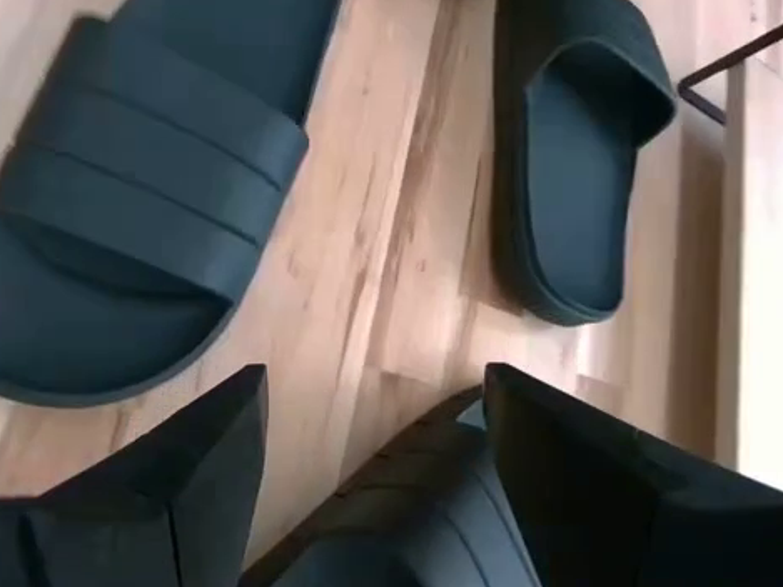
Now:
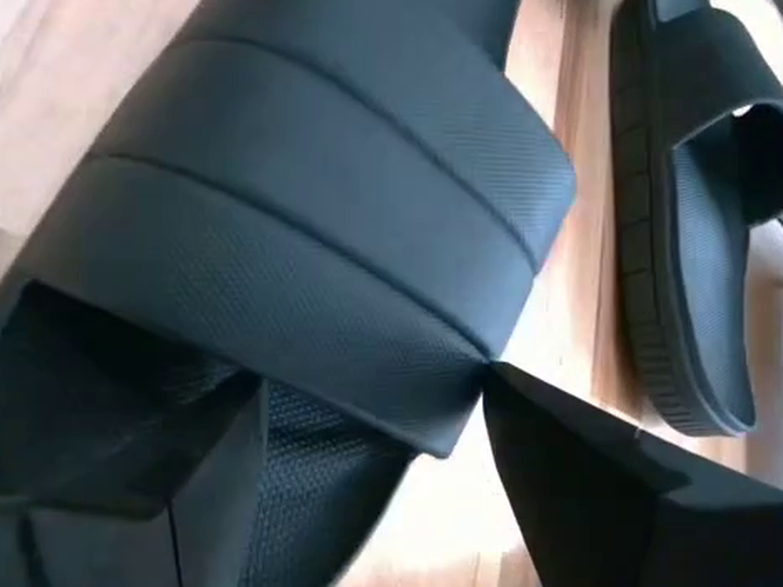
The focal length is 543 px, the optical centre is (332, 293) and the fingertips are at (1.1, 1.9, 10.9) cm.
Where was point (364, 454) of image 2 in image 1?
[197, 307]
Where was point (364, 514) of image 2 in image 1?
[201, 341]
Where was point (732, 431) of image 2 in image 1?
[590, 317]
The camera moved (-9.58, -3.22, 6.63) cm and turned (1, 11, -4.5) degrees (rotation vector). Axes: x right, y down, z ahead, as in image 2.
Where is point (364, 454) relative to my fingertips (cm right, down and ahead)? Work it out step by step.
In image 1: (197, 307)
Lens distortion: small
With the camera's turn undone = (197, 307) rotated by (-1, -11, 4.5) degrees = (78, 302)
Shift in x = 78 - 364 = -286 px
Pixels from centre = 78 - 332 = -254 px
Depth = (focal length · move right - pixels from centre · move ahead) / shift = (543 · (-9.58) - (-254) · 6.63) / (-286) = (-5201.94 - (-1684.02)) / (-286) = -3517.92 / (-286) = 12.3 cm
Right of the camera = (x - centre x) · depth / focal length = (364 - 332) · 12.3 / 543 = 0.7 cm
Down from the camera = (y - centre y) · depth / focal length = (454 - 293) · 12.3 / 543 = 3.6 cm
Offset = (right, down, depth) - fingertips = (0.7, 3.6, 12.3) - (1.1, 1.9, 10.9) = (-0.4, 1.7, 1.4) cm
Between the fingers? no
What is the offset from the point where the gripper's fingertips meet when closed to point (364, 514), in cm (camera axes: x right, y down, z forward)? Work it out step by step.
In image 1: (201, 341)
Lens distortion: small
With the camera's turn undone = (201, 341) rotated by (-1, -11, 4.5) degrees = (79, 339)
Shift in x = 79 - 364 = -285 px
Pixels from centre = 79 - 332 = -253 px
Depth = (focal length · move right - pixels from centre · move ahead) / shift = (543 · (-9.58) - (-253) · 6.63) / (-285) = (-5201.94 - (-1677.39)) / (-285) = -3524.55 / (-285) = 12.4 cm
Right of the camera = (x - centre x) · depth / focal length = (364 - 332) · 12.4 / 543 = 0.7 cm
Down from the camera = (y - centre y) · depth / focal length = (514 - 293) · 12.4 / 543 = 5.0 cm
Offset = (right, down, depth) - fingertips = (0.7, 5.0, 12.4) - (1.1, 1.9, 10.9) = (-0.4, 3.1, 1.5) cm
Between the fingers? no
